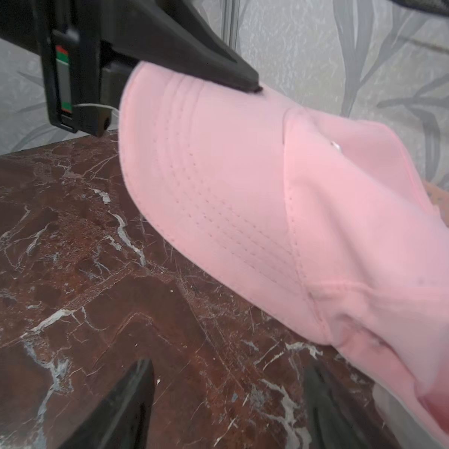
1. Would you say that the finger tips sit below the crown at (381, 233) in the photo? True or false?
True
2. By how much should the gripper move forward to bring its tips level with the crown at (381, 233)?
24 millimetres
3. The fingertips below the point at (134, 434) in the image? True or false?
False
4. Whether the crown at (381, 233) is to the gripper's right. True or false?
True
